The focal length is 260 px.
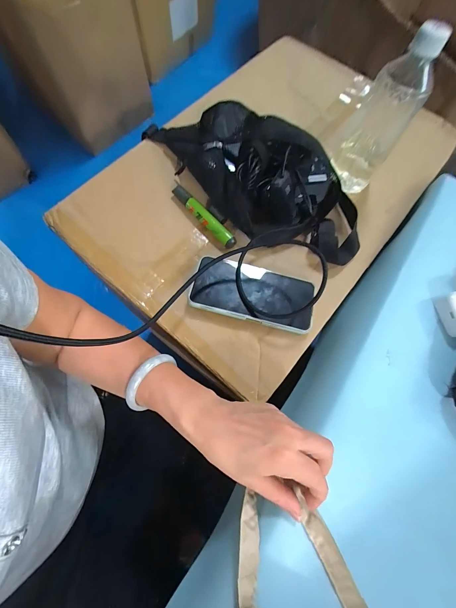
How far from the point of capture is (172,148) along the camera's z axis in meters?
0.428

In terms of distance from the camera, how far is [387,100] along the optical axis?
306mm

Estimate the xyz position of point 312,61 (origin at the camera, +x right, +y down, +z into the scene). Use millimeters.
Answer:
(147, -420, 456)

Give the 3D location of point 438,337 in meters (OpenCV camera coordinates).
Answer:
(0.252, 0.040, 0.315)

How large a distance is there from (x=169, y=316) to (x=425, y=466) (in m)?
0.327

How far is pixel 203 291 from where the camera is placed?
0.346 meters

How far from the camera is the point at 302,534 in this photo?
9.89 inches

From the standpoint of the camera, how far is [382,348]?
308mm

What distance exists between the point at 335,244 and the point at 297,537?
1.093 feet

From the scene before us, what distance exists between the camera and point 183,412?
0.820 feet

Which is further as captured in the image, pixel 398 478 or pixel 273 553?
pixel 398 478

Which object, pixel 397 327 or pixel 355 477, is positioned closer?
pixel 355 477

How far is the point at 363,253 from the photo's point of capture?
0.381 m

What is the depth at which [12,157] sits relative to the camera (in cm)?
98.6

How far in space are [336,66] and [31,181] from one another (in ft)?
3.797

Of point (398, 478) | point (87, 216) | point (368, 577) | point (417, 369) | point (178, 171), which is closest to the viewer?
point (368, 577)

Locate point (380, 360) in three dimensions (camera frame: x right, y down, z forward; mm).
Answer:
(178, 65, 305)

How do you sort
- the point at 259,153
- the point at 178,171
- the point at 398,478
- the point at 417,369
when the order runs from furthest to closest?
the point at 178,171
the point at 259,153
the point at 417,369
the point at 398,478

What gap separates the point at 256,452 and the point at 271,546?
0.352 ft

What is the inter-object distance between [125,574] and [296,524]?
416 mm

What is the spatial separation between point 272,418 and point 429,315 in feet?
0.777

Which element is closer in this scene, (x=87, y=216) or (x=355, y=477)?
(x=355, y=477)

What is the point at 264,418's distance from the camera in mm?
248
